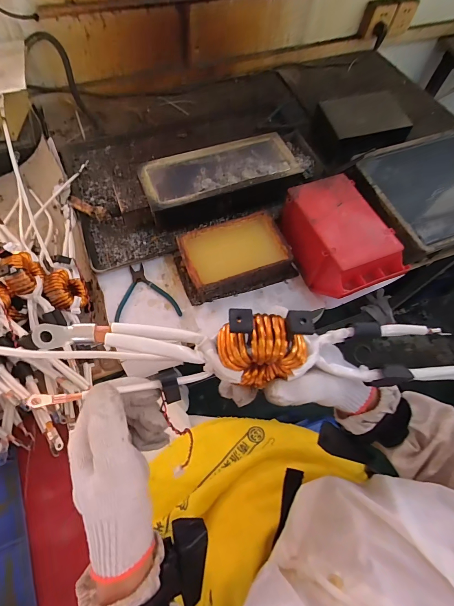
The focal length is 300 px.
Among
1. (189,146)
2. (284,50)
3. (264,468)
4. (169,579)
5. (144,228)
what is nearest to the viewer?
(169,579)

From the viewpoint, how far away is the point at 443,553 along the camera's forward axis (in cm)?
18.9

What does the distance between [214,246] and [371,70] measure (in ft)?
3.16

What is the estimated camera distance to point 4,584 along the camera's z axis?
0.43 metres

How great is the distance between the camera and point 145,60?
0.88 metres

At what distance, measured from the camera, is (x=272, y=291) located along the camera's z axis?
627 mm

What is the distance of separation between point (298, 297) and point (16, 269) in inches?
20.30

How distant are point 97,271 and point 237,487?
0.46 m

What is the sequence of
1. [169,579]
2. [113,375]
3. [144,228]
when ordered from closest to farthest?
1. [169,579]
2. [113,375]
3. [144,228]

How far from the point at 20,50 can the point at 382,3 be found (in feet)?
3.58

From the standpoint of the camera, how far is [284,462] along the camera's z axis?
0.45m

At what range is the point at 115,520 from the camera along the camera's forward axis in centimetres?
21.9

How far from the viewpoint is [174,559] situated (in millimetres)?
264

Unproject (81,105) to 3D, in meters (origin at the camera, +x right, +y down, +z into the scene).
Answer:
(-0.394, -0.535, 0.824)

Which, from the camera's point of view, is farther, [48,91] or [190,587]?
[48,91]

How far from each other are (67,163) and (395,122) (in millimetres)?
844

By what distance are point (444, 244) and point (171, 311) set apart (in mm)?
586

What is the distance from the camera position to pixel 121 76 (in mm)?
891

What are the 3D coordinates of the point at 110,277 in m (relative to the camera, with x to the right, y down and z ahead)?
(-0.238, -0.052, 0.620)

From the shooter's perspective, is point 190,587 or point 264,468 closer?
point 190,587

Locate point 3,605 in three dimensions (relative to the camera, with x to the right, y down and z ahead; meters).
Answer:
(-0.303, 0.409, 0.412)

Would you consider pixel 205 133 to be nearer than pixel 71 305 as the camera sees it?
No

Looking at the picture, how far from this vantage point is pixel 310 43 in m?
1.02
